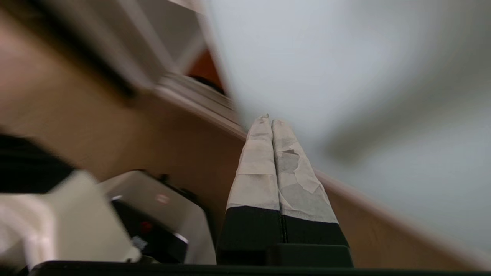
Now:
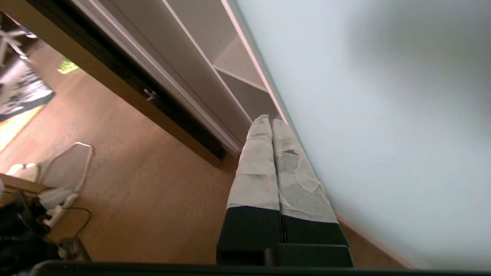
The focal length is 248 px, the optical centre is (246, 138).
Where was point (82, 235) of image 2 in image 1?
out of view
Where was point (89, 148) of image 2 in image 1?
out of view
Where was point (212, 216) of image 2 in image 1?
[125, 156]
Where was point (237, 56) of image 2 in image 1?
out of view
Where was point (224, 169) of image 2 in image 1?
[135, 108]
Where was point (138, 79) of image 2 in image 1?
out of view
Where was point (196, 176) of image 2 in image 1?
[101, 118]
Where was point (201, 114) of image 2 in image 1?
[100, 37]
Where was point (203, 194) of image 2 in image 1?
[112, 136]
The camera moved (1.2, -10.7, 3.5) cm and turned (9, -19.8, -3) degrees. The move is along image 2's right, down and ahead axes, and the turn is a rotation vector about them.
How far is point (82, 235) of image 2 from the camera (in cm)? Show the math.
Same point in image 1: out of view, so can't triangulate
Estimated depth: about 125.7 cm
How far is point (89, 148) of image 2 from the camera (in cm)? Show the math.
Same point in image 1: out of view, so can't triangulate
Estimated depth: about 158.2 cm
